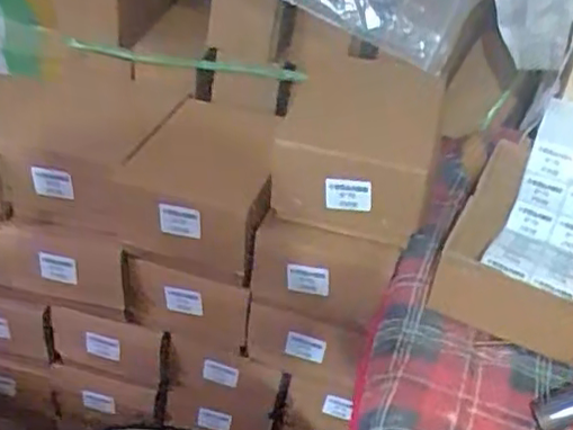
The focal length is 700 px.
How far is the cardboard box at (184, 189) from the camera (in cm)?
71.0
